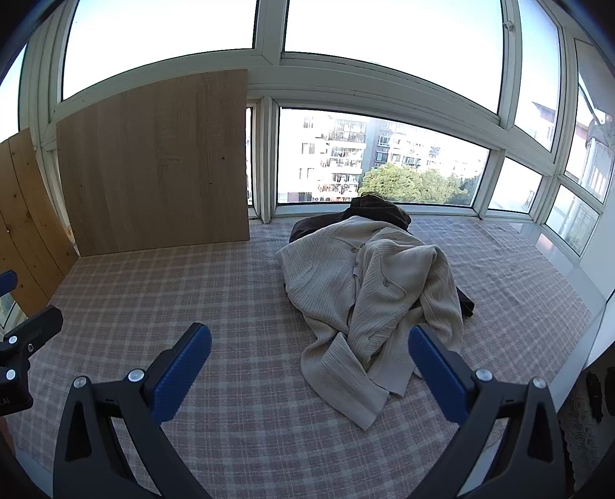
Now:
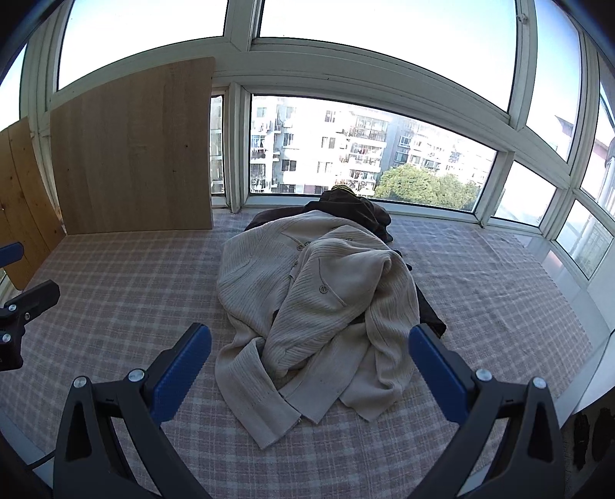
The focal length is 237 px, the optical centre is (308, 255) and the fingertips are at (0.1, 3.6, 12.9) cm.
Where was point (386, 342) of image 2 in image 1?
[440, 320]
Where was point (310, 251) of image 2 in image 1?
[370, 251]
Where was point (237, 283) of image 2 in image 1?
[308, 287]
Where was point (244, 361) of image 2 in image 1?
[337, 354]
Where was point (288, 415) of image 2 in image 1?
[379, 394]
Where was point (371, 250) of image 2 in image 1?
[415, 246]
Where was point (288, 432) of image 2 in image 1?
[382, 409]
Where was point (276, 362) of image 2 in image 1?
[364, 350]
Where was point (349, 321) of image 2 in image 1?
[410, 306]
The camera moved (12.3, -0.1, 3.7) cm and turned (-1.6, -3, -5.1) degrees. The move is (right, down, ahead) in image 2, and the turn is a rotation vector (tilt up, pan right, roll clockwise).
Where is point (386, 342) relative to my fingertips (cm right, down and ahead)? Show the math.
Same point in image 1: (440, 320)
Lens distortion: too large to triangulate
Depth by eye ~ 30.1 cm
Right of the camera ~ 11.0 cm
Down from the camera ~ 12.2 cm
Offset = (right, down, depth) - fingertips = (11.0, 12.2, 30.1) - (0.1, 3.6, 12.9) = (10.9, 8.6, 17.2) cm
Between the fingers? no
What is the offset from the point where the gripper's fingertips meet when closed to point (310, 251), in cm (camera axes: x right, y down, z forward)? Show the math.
Same point in image 1: (370, 251)
Lens distortion: small
With the camera's turn undone = (370, 251) rotated by (1.6, 3, 5.1) degrees = (384, 250)
Shift in x = 384 - 310 = 74 px
Pixels from centre = 384 - 308 = 76 px
Depth = (focal length * move right - pixels from centre * move ahead) / shift = (237 * 12.3 - 76 * 3.7) / 74 = (2915.1 - 281.2) / 74 = 2633.9 / 74 = 35.6 cm
Right of the camera = (x - centre x) * depth / focal length = (310 - 308) * 35.6 / 237 = 0.3 cm
Down from the camera = (y - centre y) * depth / focal length = (251 - 255) * 35.6 / 237 = -0.6 cm
Offset = (right, down, depth) - fingertips = (0.3, -0.6, 35.6) - (0.1, 3.6, 12.9) = (0.2, -4.2, 22.7) cm
Between the fingers? no
